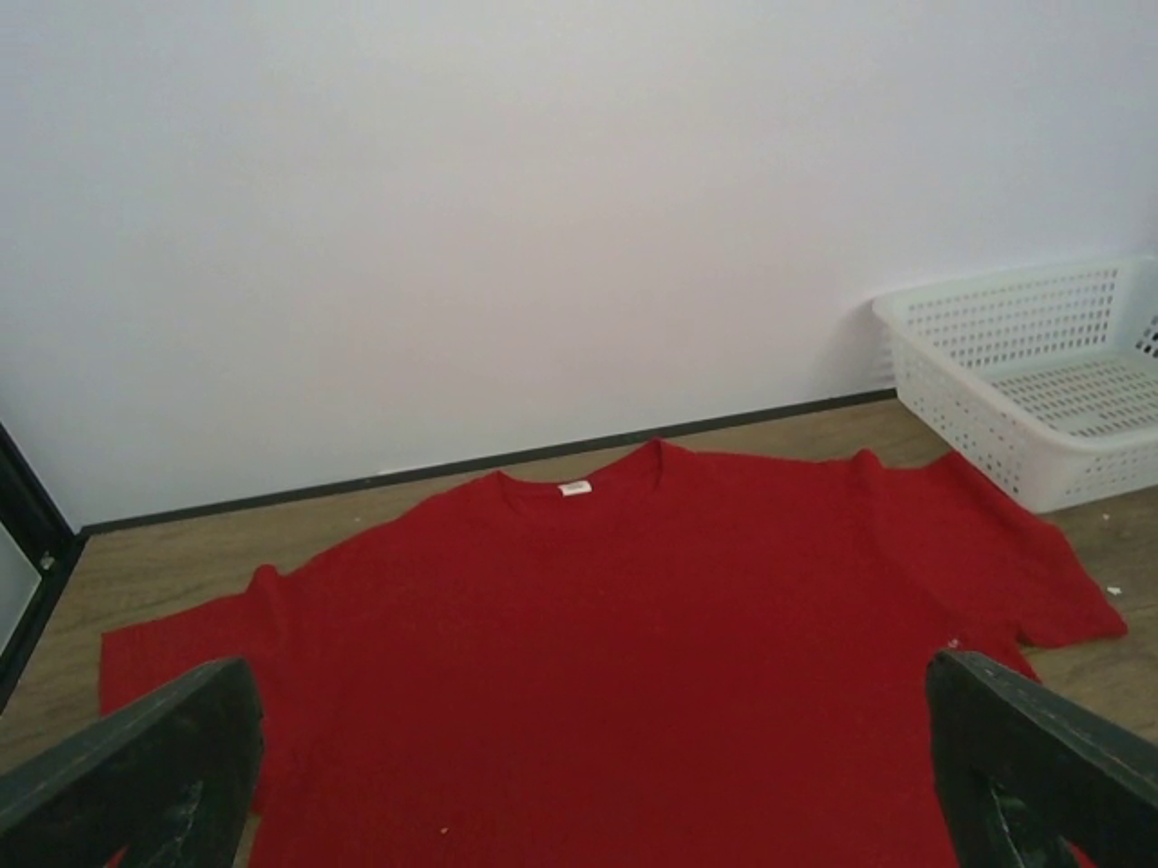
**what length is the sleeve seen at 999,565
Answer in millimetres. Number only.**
219

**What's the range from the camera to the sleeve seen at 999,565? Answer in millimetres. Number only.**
538

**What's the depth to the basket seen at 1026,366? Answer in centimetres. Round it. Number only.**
76

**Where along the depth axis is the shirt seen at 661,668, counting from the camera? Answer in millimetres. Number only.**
481

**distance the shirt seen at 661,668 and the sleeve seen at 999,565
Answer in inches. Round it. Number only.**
11

